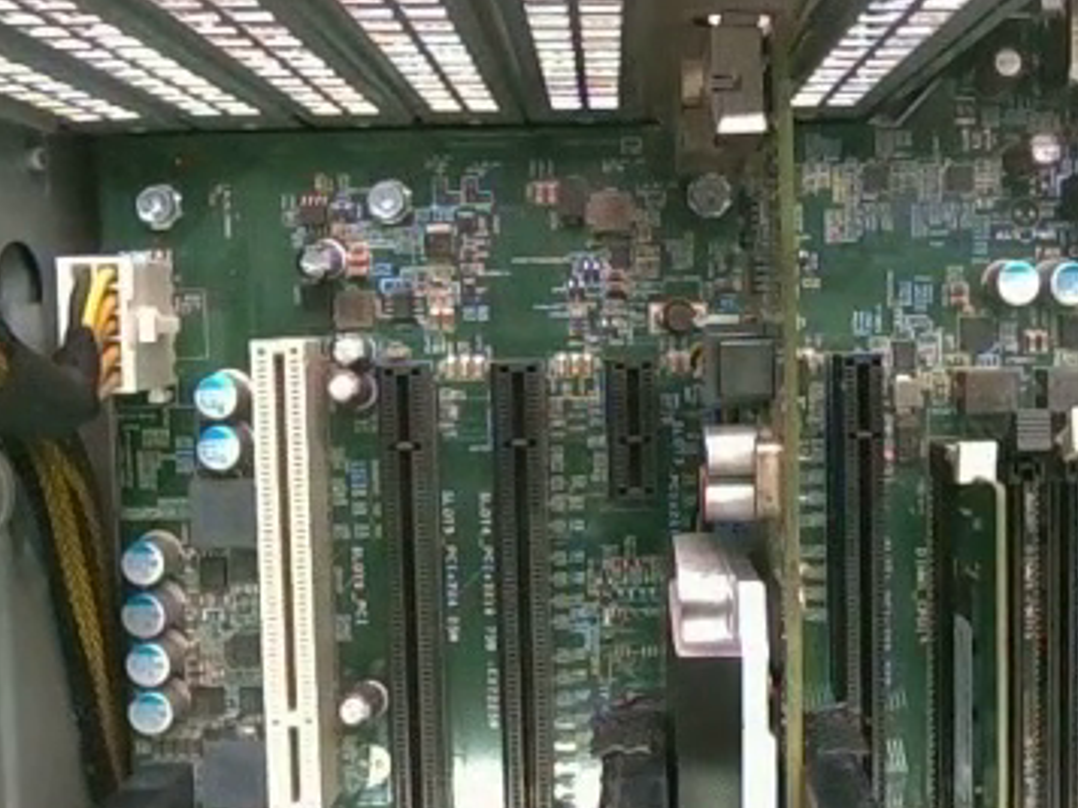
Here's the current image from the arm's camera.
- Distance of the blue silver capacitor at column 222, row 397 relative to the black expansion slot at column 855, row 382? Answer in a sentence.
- distance from the black expansion slot at column 855, row 382 to the blue silver capacitor at column 222, row 397 is roughly 113 millimetres
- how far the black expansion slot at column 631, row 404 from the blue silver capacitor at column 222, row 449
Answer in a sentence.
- Between the black expansion slot at column 631, row 404 and the blue silver capacitor at column 222, row 449, the distance is 73 millimetres.
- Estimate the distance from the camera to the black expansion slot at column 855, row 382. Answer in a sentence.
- Looking through the camera, the black expansion slot at column 855, row 382 is about 217 millimetres away.
